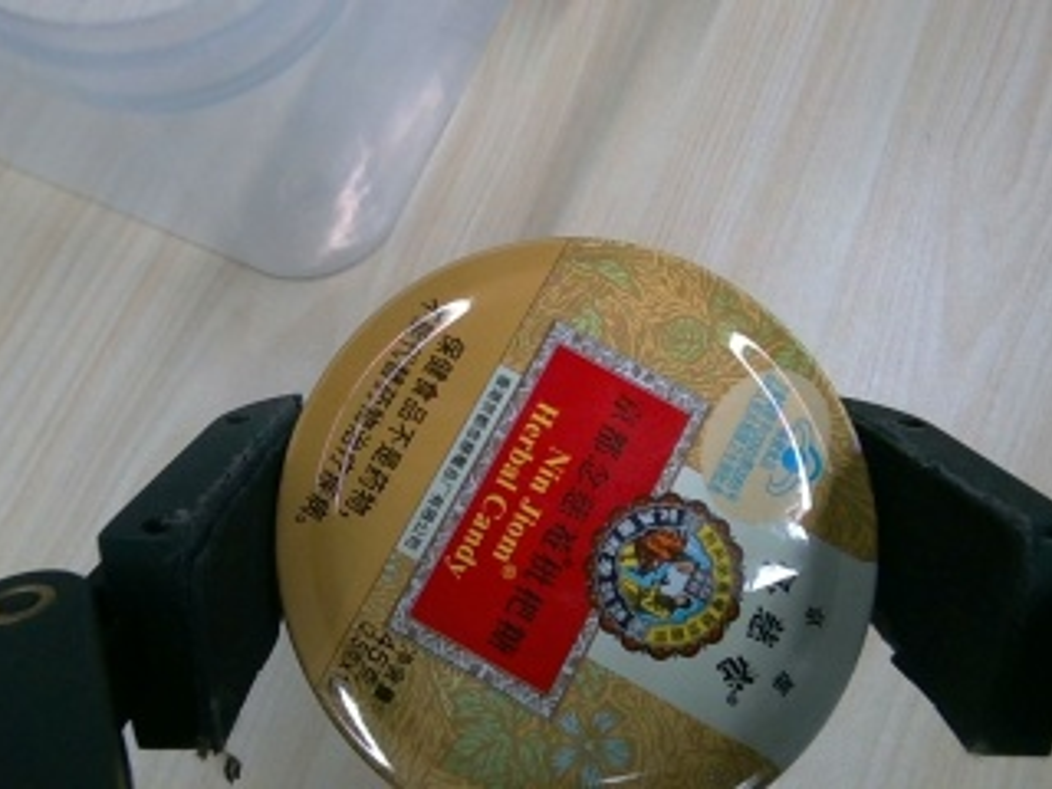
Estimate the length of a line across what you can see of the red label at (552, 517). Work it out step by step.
Actual size ≈ 3.4 cm
Endpoints: (476, 656), (627, 383)
Size in the image = √((627 - 476)² + (656 - 383)²) = 312 px
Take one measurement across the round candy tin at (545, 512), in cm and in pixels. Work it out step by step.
Actual size ≈ 6.7 cm
Endpoints: (281, 512), (872, 512)
Size in the image = 872 - 281 = 591 px
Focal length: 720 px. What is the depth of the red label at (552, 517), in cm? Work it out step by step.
Distance from the camera = focal length · actual size / size in the image = 720 · 3.4 / 312 = 7.8 cm
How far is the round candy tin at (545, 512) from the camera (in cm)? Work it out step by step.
Distance from the camera = focal length · actual size / size in the image = 720 · 6.7 / 591 = 8.2 cm
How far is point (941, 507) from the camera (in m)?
0.076
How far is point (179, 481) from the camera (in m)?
0.074
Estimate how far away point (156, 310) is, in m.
0.204
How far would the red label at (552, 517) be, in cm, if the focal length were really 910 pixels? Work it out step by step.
Distance from the camera = focal length · actual size / size in the image = 910 · 3.4 / 312 = 9.9 cm
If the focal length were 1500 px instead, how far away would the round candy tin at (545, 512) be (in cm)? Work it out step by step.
Distance from the camera = focal length · actual size / size in the image = 1500 · 6.7 / 591 = 17.0 cm
